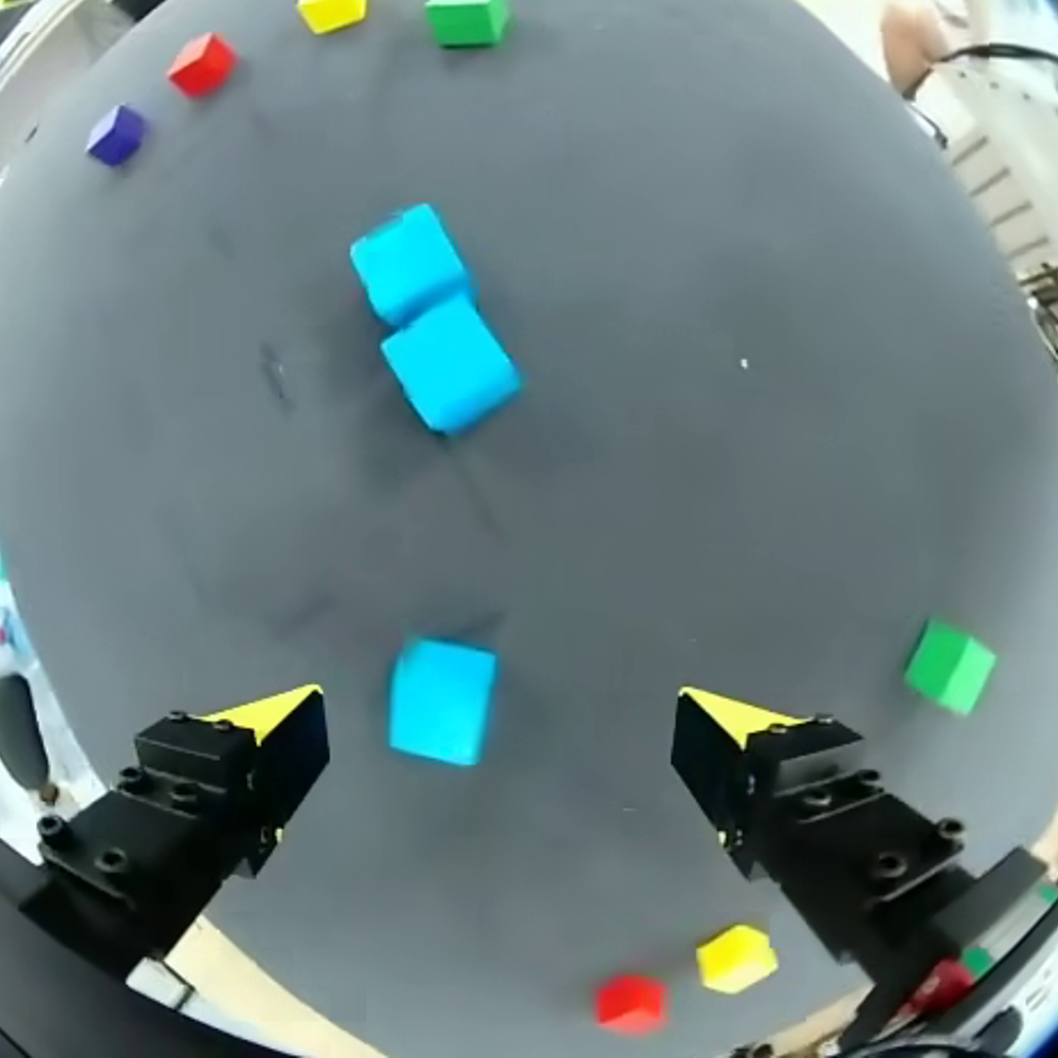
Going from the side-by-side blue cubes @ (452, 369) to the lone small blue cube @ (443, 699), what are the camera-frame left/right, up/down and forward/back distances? Left 0 centimetres / down 10 centimetres / forward 1 centimetre.
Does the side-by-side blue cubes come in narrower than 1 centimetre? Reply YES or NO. NO.
